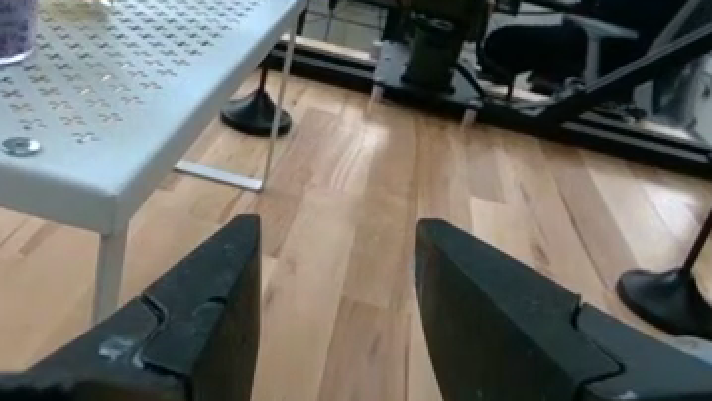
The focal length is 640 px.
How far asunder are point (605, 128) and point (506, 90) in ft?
0.423

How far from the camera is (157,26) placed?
289 millimetres

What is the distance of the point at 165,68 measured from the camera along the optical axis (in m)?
0.243

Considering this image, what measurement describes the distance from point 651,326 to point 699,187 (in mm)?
360

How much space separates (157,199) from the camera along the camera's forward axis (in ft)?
1.503

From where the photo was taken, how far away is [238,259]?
86mm

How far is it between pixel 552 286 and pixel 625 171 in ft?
2.422

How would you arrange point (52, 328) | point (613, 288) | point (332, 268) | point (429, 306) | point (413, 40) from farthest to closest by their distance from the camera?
point (413, 40)
point (613, 288)
point (332, 268)
point (52, 328)
point (429, 306)

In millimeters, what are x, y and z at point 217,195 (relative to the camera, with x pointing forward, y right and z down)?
(485, -107, -4)

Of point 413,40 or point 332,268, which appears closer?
point 332,268

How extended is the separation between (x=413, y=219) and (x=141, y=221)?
21.5 cm

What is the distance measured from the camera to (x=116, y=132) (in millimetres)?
185

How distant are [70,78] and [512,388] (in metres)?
0.192

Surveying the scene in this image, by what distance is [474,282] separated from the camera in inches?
3.37

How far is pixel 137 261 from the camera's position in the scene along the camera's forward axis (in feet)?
1.273

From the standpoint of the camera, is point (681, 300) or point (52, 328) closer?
point (52, 328)

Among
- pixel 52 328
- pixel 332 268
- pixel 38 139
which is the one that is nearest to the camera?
pixel 38 139

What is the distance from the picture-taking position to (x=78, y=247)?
14.73 inches

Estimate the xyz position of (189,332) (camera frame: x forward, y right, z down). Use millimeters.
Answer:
(66, -17, 14)

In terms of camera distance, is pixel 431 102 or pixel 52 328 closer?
pixel 52 328

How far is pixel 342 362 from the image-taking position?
1.166 ft

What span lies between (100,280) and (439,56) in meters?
0.644

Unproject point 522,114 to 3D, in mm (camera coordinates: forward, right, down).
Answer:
(797, 200, -106)
